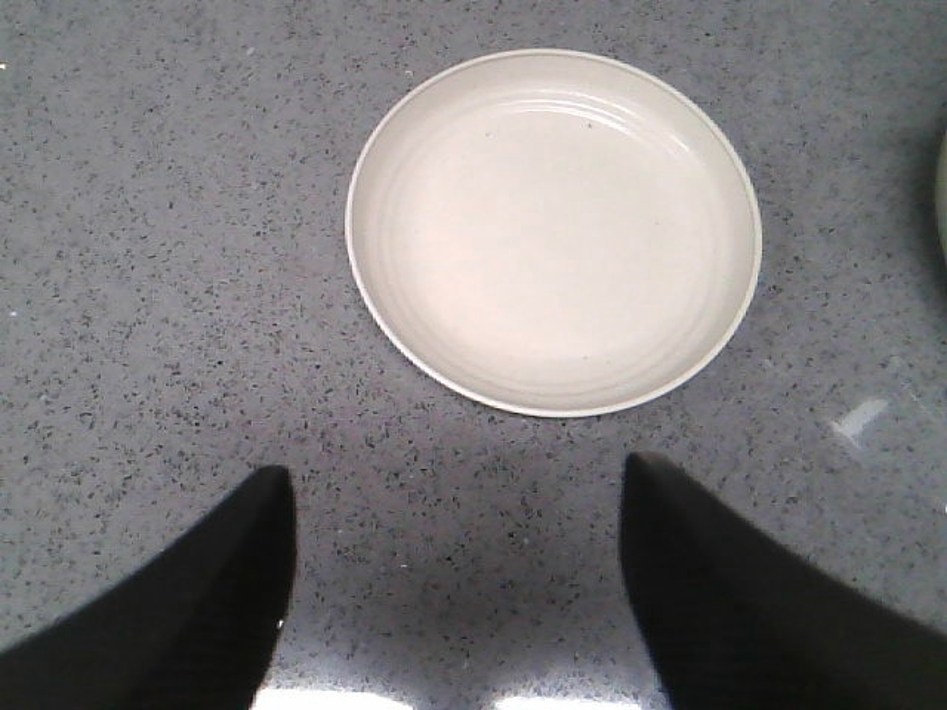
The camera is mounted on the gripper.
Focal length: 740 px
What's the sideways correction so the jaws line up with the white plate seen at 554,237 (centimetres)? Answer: right by 5.3
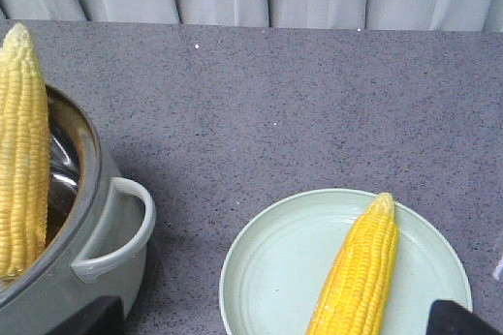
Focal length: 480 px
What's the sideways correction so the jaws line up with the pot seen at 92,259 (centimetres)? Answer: left by 11.3
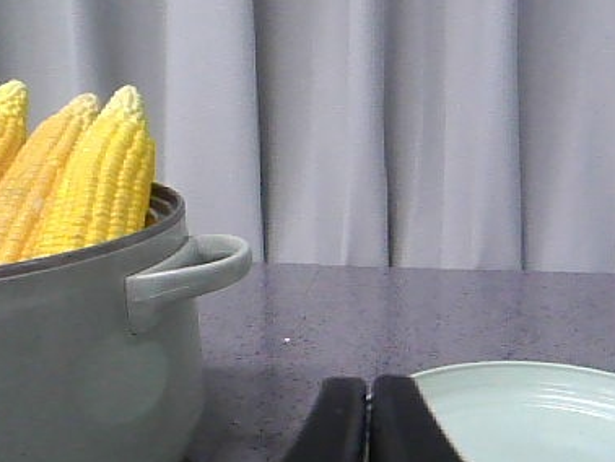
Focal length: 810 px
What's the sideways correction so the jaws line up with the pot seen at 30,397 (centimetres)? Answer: left by 12.3
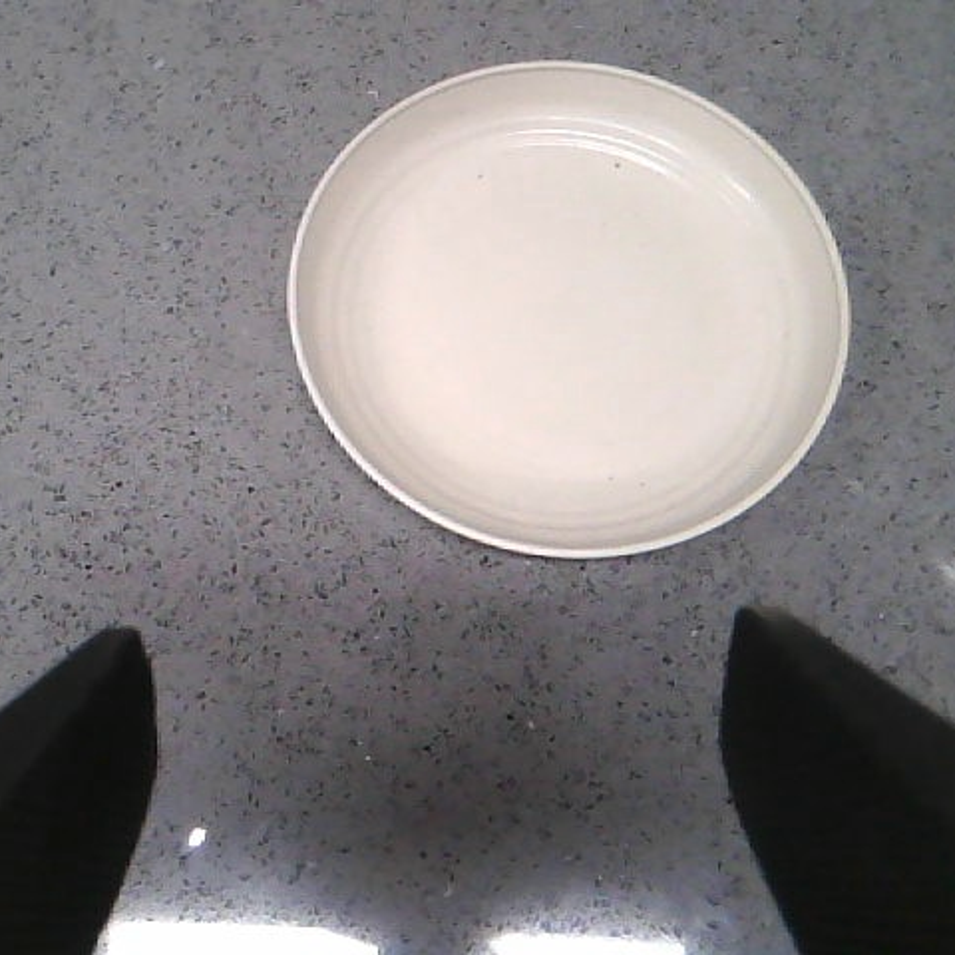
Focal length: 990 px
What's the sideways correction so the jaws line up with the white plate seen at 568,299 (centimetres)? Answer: right by 5.3
